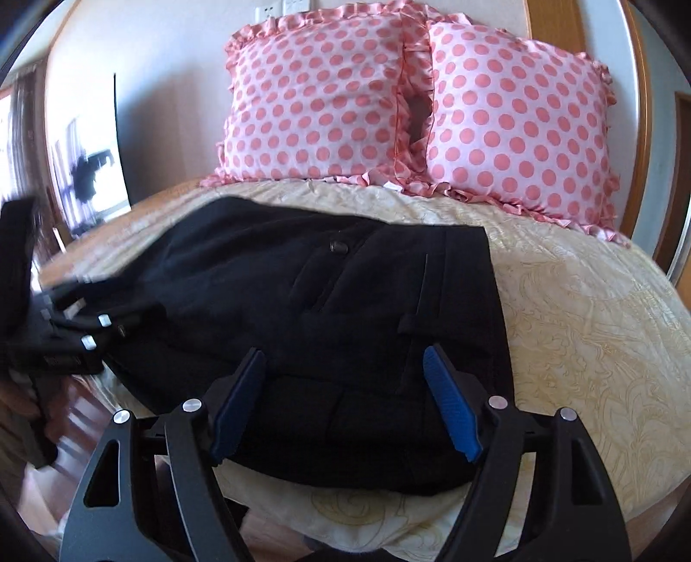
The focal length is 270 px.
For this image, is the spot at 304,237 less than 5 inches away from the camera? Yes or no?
No.

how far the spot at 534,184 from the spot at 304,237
15.0 inches.

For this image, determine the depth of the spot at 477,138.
13.8 inches.

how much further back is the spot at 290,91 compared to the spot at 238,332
11.4 inches.

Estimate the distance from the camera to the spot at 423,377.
4.4 inches.

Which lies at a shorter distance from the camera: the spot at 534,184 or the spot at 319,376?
The spot at 319,376.

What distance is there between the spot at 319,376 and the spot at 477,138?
16.8 inches.

